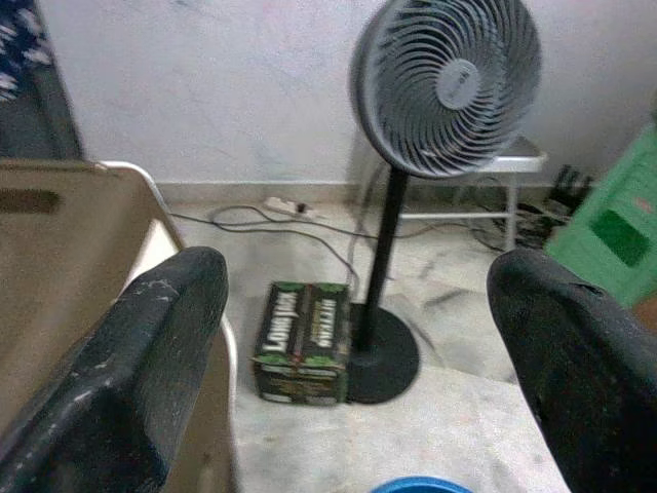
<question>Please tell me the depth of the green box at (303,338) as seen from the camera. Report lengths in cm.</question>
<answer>approx. 84.9 cm</answer>
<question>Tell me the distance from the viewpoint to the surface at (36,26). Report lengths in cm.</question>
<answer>approx. 85.2 cm</answer>
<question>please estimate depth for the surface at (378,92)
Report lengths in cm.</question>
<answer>approx. 52.6 cm</answer>
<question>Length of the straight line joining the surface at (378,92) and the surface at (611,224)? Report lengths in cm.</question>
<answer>approx. 77.7 cm</answer>
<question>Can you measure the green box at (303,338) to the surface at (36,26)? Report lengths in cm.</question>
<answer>approx. 83.9 cm</answer>
